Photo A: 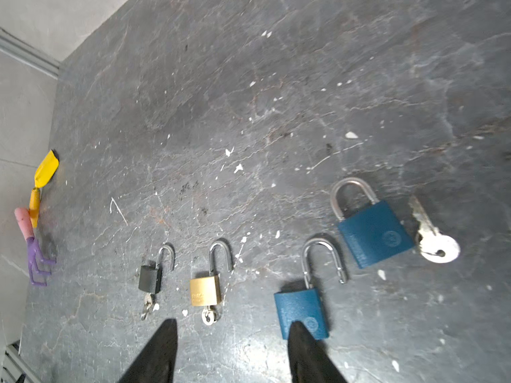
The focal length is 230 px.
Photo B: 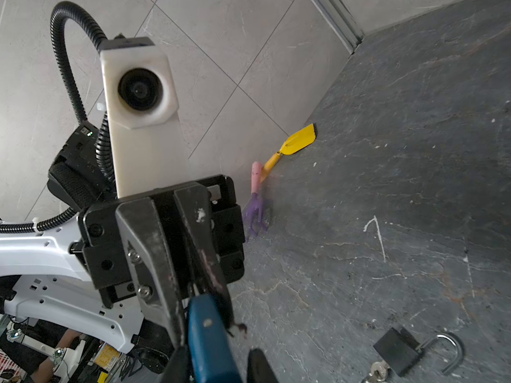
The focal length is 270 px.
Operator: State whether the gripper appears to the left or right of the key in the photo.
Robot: left
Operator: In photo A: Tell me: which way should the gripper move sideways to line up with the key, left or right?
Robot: left
